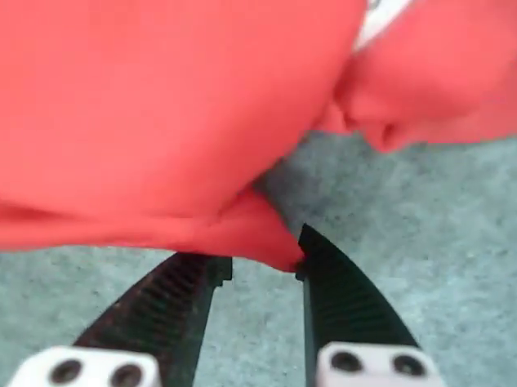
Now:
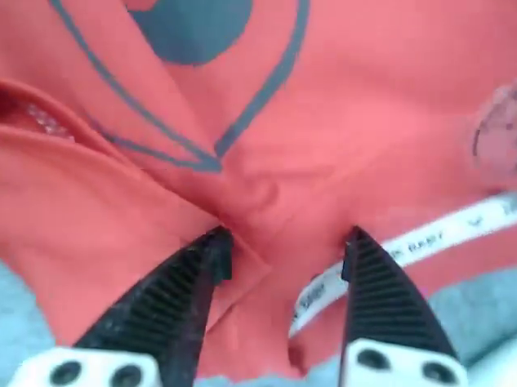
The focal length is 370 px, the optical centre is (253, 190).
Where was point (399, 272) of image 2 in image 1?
on the gripper
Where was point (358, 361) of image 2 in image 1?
on the gripper
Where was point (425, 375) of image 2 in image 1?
on the gripper
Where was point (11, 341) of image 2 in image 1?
out of view
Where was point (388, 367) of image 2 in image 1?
on the gripper
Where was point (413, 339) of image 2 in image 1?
on the gripper
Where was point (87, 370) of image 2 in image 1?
on the gripper
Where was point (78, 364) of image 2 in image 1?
on the gripper
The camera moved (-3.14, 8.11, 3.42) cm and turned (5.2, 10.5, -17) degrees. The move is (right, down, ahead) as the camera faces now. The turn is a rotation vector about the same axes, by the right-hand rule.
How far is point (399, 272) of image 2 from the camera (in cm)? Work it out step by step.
In image 1: it moves with the camera, so can't triangulate
Depth: about 10.3 cm
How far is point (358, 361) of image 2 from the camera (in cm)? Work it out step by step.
In image 1: it moves with the camera, so can't triangulate
Depth: about 7.5 cm
